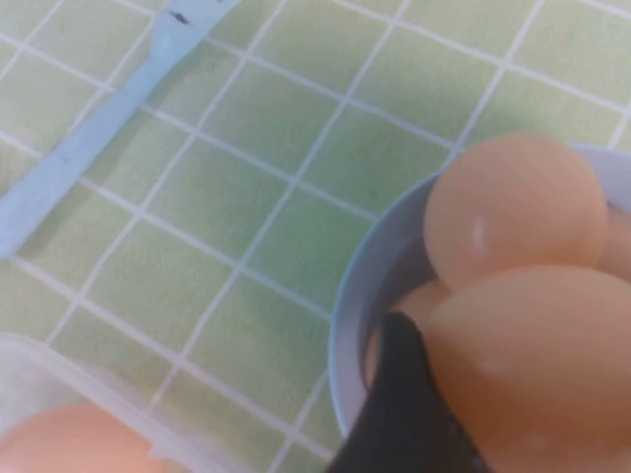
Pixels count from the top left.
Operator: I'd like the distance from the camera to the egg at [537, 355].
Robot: Close to 10 centimeters.
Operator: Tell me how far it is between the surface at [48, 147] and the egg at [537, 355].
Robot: My estimate is 21 centimeters.
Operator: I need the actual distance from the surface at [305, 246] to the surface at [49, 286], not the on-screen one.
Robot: 10 centimeters
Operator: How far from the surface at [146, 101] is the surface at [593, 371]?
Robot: About 20 centimeters, straight-line.
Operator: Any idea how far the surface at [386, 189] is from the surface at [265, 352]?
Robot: Estimated: 7 centimeters.
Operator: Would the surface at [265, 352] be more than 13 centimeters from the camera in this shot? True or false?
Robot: true
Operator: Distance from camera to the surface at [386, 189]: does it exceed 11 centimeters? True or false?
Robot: true
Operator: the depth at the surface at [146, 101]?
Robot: I'd estimate 24 centimeters.
